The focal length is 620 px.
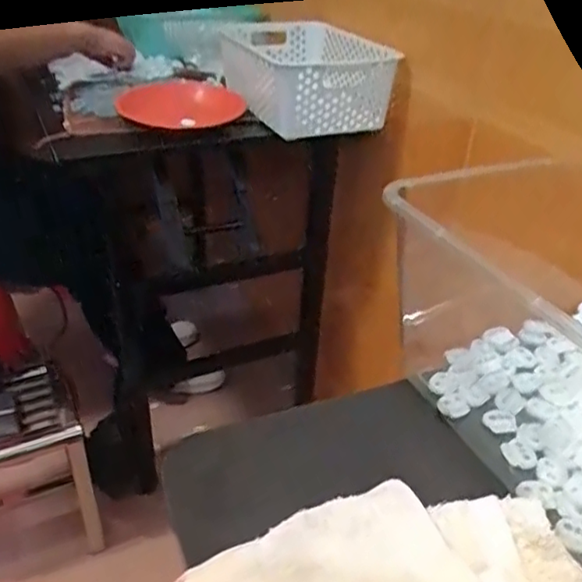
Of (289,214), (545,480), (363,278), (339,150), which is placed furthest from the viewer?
(363,278)

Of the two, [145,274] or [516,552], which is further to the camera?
[145,274]

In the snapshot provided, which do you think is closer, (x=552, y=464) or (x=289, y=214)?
(x=552, y=464)

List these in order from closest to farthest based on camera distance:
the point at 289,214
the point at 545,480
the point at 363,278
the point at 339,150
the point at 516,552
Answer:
the point at 516,552 < the point at 545,480 < the point at 339,150 < the point at 289,214 < the point at 363,278

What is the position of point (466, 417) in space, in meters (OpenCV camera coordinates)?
(0.121, 0.088, 0.427)

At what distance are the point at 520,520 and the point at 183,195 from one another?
0.823 m

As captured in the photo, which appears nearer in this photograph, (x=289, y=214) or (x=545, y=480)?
(x=545, y=480)

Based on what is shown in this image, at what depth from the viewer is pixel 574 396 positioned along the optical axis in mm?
434

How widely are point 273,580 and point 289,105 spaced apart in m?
0.723

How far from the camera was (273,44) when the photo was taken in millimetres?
1182

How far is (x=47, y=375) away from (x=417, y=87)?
83.8 centimetres

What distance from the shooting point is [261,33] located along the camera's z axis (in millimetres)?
1155

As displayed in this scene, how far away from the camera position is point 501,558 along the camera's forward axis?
31.7cm

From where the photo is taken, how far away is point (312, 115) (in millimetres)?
932

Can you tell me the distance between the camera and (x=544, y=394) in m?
0.442

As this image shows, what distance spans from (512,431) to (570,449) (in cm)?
3.6

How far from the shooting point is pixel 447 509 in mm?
347

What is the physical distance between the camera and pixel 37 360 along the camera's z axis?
3.805 feet

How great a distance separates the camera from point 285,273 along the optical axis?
1269mm

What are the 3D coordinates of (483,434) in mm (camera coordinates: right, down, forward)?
(129, 97, 415)

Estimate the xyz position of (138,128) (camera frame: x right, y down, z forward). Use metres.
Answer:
(-0.208, -0.222, 0.843)

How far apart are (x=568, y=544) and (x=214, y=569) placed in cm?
19.3

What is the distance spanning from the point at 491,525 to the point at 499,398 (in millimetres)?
124
